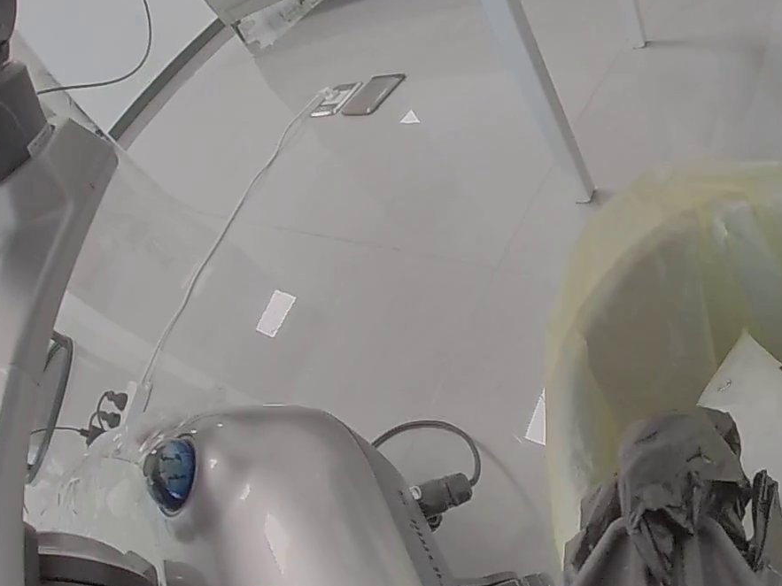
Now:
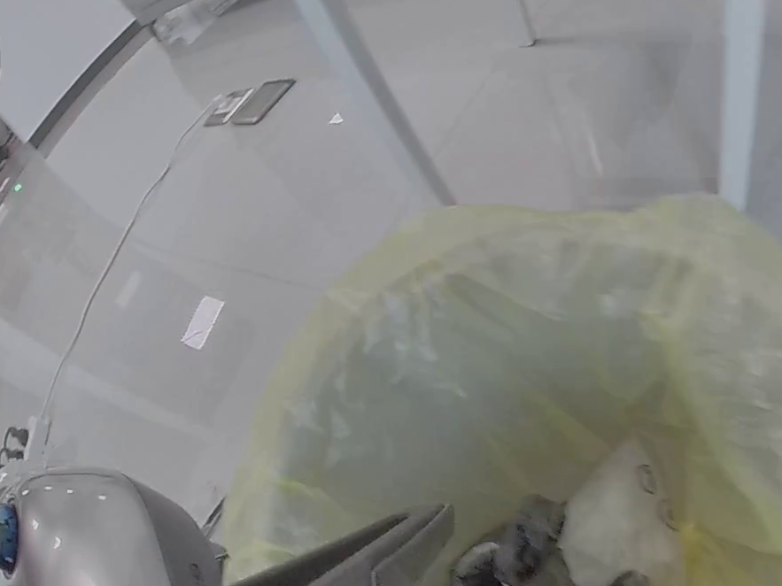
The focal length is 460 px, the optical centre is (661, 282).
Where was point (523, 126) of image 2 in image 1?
[647, 120]
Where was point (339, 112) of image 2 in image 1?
[457, 105]
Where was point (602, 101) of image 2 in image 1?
[719, 99]
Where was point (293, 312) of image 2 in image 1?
[433, 283]
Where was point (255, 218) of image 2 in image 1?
[381, 199]
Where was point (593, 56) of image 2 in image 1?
[704, 58]
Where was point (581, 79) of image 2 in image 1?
[695, 79]
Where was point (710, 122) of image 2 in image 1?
out of view
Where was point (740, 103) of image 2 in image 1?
out of view
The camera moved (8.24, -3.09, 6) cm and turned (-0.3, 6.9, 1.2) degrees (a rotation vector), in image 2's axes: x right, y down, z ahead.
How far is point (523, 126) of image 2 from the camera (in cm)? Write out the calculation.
Same point in image 1: (647, 120)
Lens distortion: too large to triangulate
Estimated depth ≈ 59.6 cm
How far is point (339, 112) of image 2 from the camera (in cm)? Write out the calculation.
Same point in image 1: (457, 105)
Lens distortion: too large to triangulate
Estimated depth ≈ 68.0 cm
